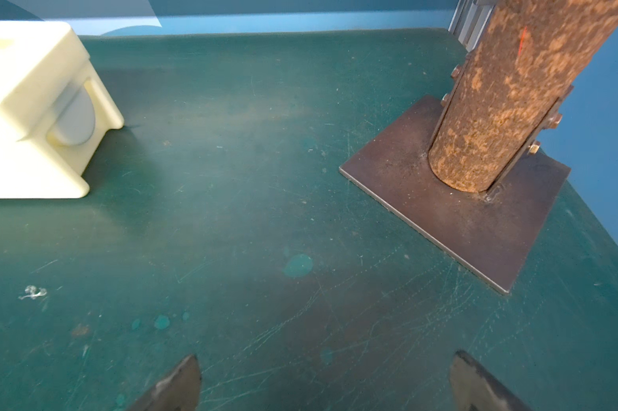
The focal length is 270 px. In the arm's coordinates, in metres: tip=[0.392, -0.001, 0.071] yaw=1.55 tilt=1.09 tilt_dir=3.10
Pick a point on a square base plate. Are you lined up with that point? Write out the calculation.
Square base plate: at (461, 213)
Spot straight below the gripper: (313, 397)
Error right in the picture ≈ 0.116 m
Error up in the picture ≈ 0.120 m
Picture right, in the arm's axes = (cos(yaw), sin(yaw)) = (cos(1.55), sin(1.55)) = (0.021, 1.000)
Picture up, in the arm's axes = (-sin(yaw), cos(yaw)) = (-1.000, 0.021)
Move = error right × picture right + error up × picture up = 0.116 × (0.021, 1.000) + 0.120 × (-1.000, 0.021) = (-0.118, 0.119) m
Target = tip + move = (0.392, -0.001) + (-0.118, 0.119) = (0.274, 0.118) m
Distance to move = √((-0.118)² + 0.119²) = 0.168 m
Lined up (within 0.02 m)? 0.168 ≥ 0.02, so no
